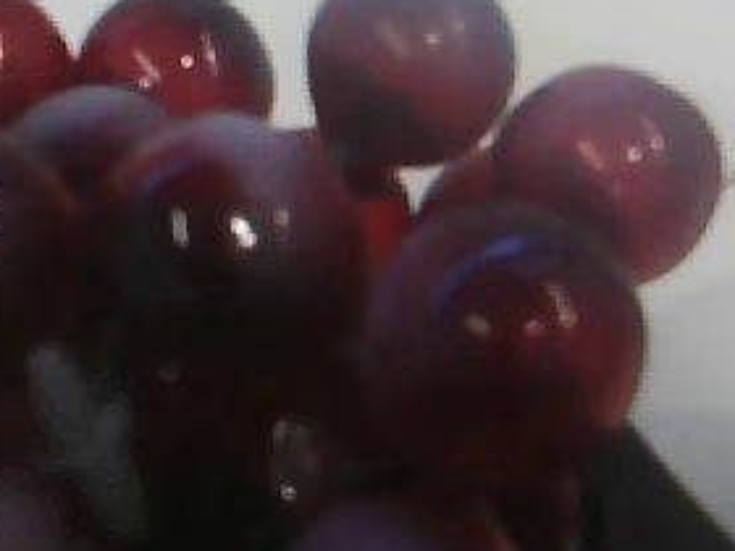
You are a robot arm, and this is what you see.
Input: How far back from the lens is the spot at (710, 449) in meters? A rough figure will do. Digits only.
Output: 0.31
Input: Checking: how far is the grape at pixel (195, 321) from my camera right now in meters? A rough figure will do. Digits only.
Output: 0.10
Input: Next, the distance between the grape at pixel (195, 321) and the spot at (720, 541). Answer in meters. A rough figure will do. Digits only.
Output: 0.04
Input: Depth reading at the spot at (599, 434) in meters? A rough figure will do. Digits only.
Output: 0.09
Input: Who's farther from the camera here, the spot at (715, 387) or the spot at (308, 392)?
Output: spot at (715, 387)
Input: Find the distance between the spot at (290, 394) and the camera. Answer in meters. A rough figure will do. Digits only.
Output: 0.10
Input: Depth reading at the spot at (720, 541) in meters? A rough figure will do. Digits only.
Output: 0.09
